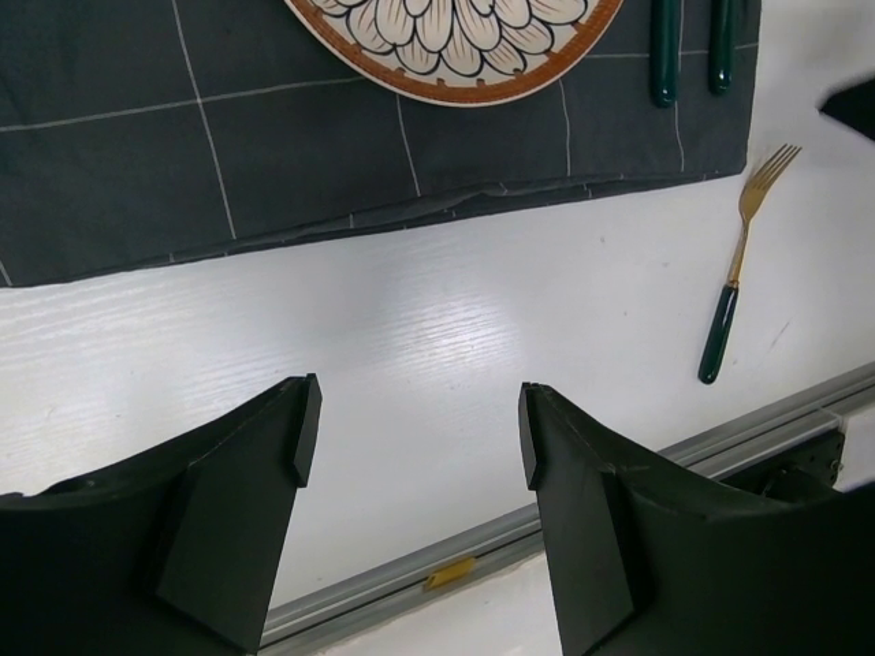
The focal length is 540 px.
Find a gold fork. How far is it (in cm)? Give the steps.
Pixel: (758, 185)
Endpoints: (700, 364), (778, 151)
Size in the image = √((778 − 700)² + (364 − 151)²) = 227 px
True size ≈ 17.3 cm
Depth = focal length × true size ÷ size in the image = 540 × 17.3 ÷ 227 = 41.2 cm
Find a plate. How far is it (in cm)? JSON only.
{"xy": [462, 53], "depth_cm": 27.1}
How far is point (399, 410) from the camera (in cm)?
34.4
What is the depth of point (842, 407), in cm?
54.0
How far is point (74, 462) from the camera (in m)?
0.276
